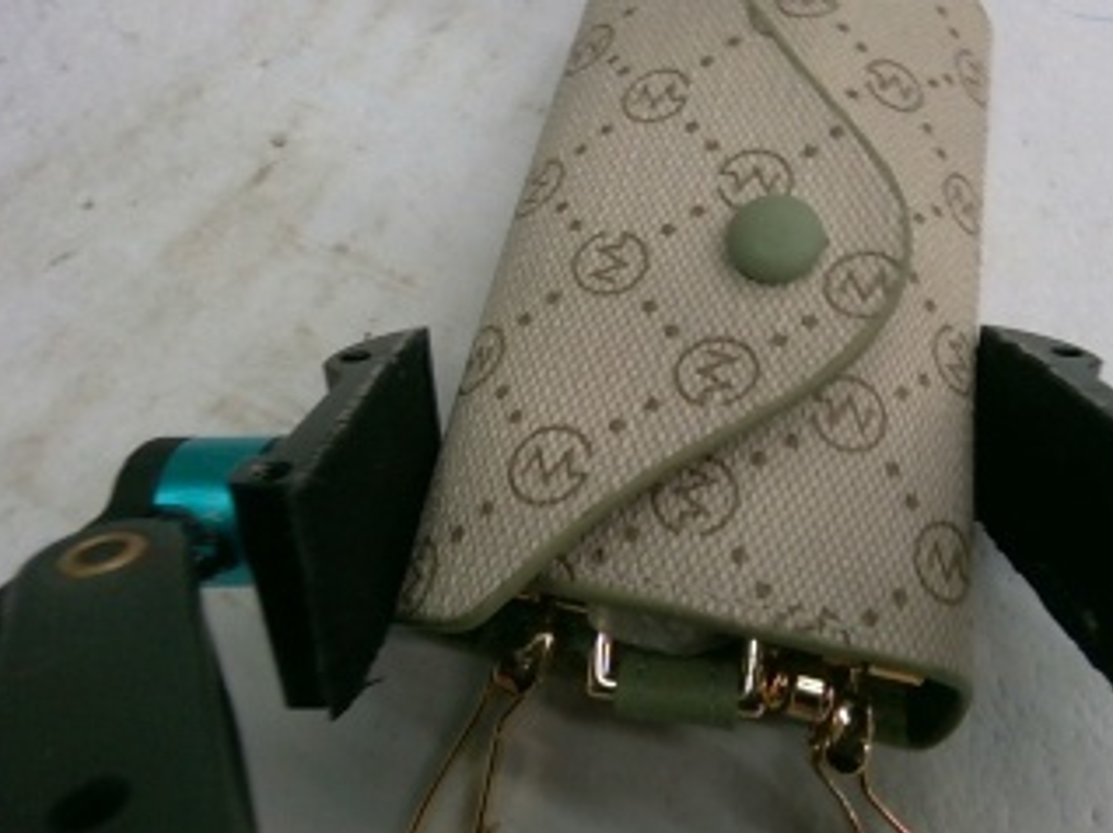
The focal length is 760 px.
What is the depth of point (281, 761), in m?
0.088
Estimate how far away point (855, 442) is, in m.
0.080
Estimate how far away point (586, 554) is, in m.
0.075
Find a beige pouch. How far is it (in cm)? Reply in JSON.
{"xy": [705, 477], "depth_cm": 7.7}
